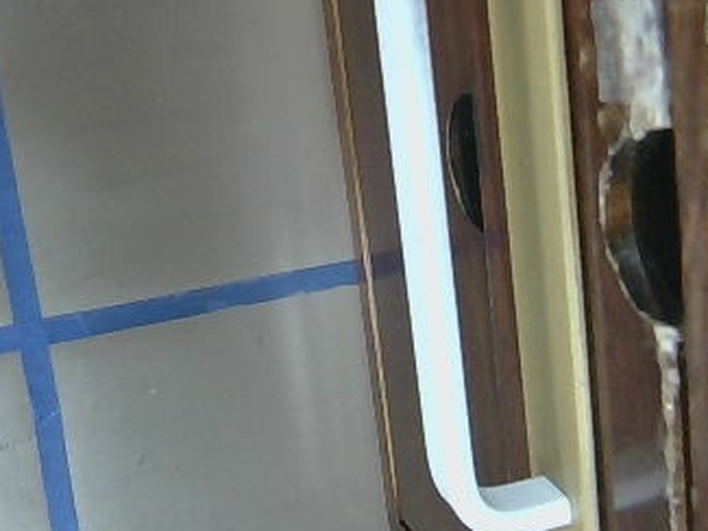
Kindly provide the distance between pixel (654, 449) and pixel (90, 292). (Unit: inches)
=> 8.5
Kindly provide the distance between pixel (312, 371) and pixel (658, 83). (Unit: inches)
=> 9.3
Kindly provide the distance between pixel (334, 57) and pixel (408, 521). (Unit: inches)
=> 7.1
